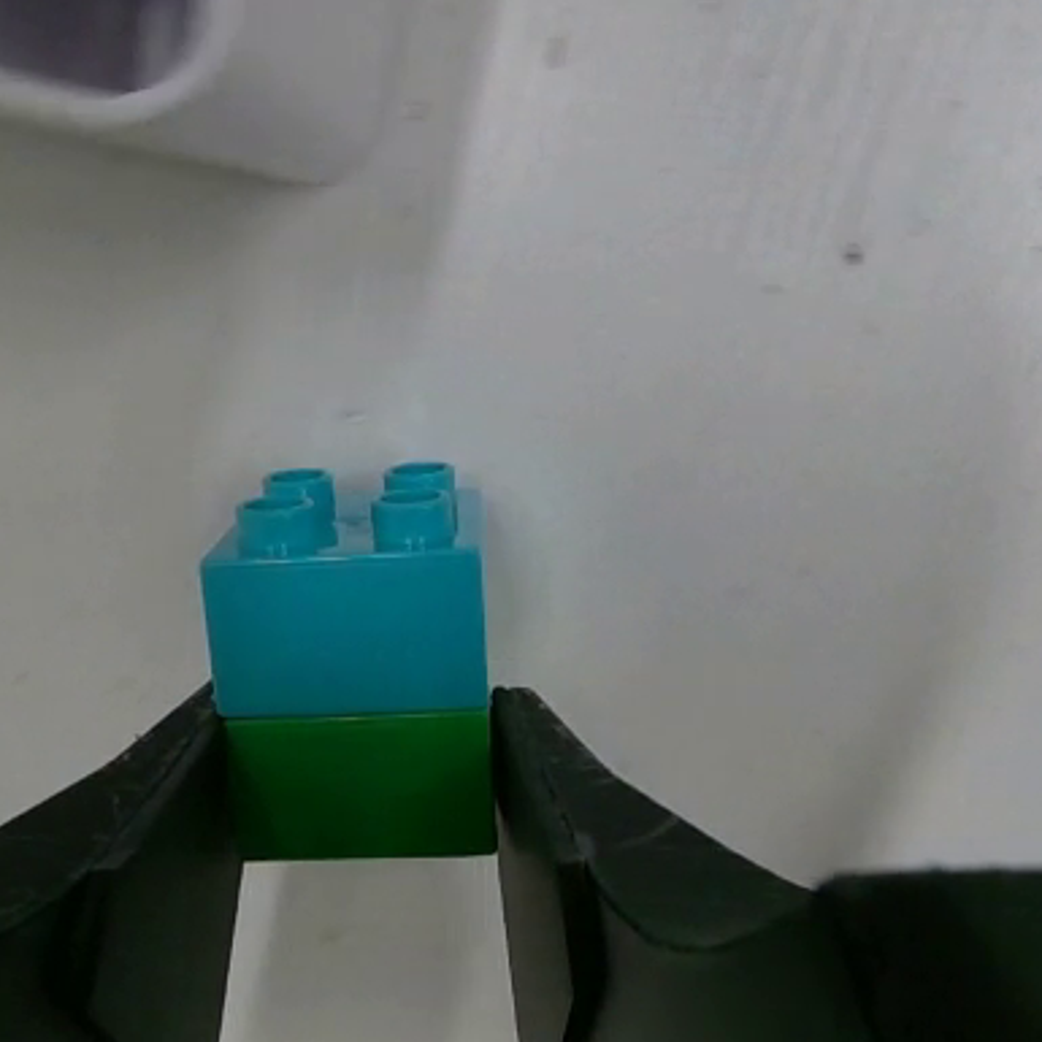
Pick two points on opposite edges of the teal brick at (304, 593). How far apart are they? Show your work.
Actual size: about 3.1 cm
Endpoints: (205, 599), (480, 585)
Size in pixels = sqrt((480 - 205)^2 + (599 - 585)^2) = 275 px
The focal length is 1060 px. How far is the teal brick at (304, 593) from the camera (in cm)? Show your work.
Depth = focal length * actual size / size in pixels = 1060 * 3.1 / 275 = 11.9 cm
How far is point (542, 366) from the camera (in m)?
0.153
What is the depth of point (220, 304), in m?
0.158
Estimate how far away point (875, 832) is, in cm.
16.4
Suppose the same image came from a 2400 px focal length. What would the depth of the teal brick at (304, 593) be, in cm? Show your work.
Depth = focal length * actual size / size in pixels = 2400 * 3.1 / 275 = 27.1 cm
